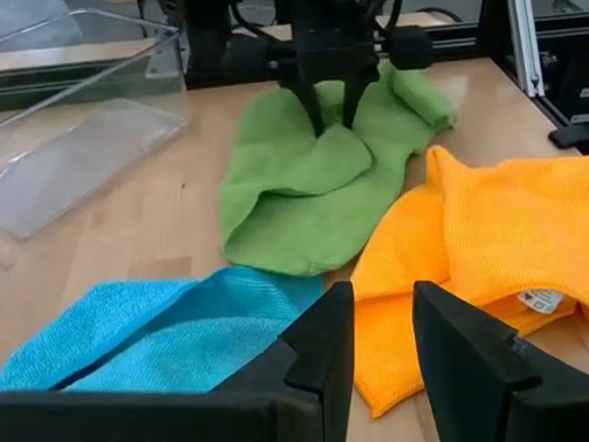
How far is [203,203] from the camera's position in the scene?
0.410 metres

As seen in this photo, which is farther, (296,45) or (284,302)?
(296,45)

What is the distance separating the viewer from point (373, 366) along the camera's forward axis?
0.266m

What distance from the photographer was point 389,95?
480mm

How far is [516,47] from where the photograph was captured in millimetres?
507

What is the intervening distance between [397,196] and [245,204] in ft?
0.444

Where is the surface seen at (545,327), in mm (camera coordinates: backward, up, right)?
(-275, -72, 168)

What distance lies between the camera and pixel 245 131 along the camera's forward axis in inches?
17.24

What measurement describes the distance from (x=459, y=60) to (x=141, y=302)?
19.89 inches

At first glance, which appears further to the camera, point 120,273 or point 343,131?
point 343,131

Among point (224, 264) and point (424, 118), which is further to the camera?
point (424, 118)

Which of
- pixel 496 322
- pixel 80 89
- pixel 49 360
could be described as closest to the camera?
pixel 496 322

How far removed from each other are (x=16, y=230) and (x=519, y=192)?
0.419 metres

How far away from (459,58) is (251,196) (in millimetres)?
376

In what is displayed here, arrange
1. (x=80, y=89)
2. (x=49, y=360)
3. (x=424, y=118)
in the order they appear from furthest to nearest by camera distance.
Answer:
(x=424, y=118) → (x=80, y=89) → (x=49, y=360)

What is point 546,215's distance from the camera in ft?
1.048

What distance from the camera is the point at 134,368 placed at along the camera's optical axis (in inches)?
9.56

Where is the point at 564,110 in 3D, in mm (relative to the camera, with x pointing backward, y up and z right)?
(-614, 166, 401)

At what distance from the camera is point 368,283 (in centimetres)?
30.0

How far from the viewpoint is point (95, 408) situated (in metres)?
0.037

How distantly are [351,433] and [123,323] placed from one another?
0.481ft

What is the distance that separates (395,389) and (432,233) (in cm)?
12.3

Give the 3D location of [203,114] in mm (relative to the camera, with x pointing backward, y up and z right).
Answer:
(-527, 124, -104)
